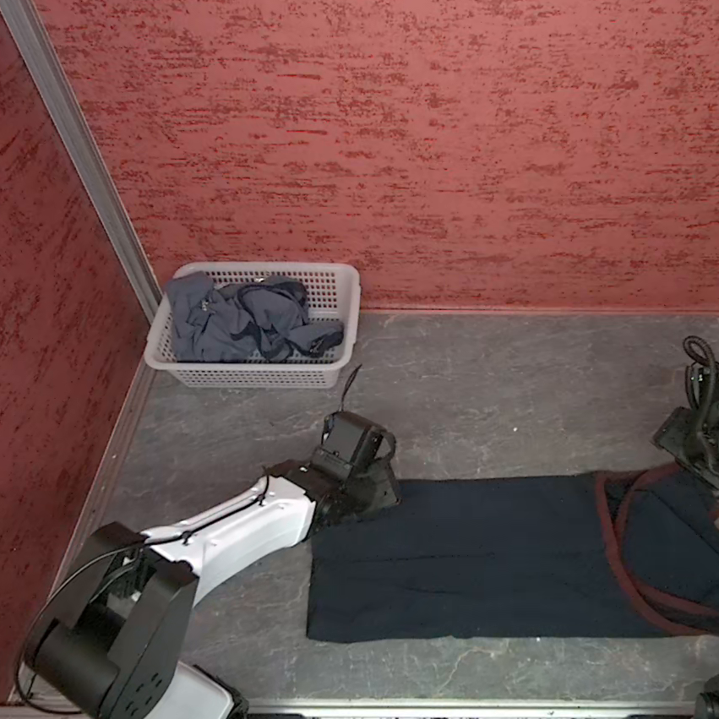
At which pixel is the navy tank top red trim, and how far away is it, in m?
(587, 555), 0.892 m
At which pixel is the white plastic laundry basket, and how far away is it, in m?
(215, 324), 1.101 m
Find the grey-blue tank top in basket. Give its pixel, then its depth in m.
(210, 318), 1.112 m
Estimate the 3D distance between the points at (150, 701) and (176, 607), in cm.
8.7
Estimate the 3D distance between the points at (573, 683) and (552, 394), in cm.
48.6
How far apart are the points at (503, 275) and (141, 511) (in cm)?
76.3
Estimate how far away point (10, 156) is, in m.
0.84
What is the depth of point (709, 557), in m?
0.90
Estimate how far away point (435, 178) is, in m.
1.03
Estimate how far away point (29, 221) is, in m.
0.87
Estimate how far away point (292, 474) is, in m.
0.66
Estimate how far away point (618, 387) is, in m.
1.13
